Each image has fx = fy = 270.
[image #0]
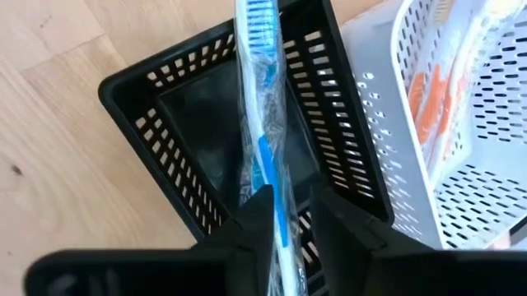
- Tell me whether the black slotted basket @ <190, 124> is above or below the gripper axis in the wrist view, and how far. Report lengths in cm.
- Up by 1.2 centimeters.
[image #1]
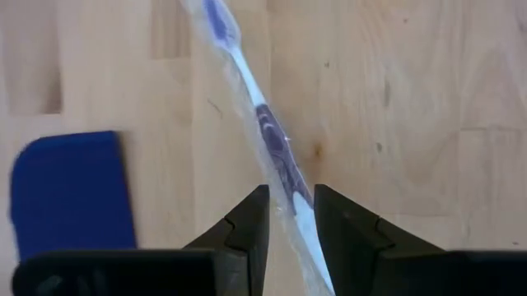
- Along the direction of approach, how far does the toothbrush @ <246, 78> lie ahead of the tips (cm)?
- ~5.2 centimeters.
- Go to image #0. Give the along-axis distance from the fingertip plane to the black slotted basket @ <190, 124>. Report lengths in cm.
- ~6.8 centimeters.
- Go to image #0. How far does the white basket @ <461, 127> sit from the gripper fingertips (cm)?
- ~22.2 centimeters.
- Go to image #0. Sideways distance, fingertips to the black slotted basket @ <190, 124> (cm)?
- Left by 5.8 centimeters.
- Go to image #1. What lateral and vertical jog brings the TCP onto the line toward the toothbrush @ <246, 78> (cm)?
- Left by 2.0 centimeters / up by 4.1 centimeters.
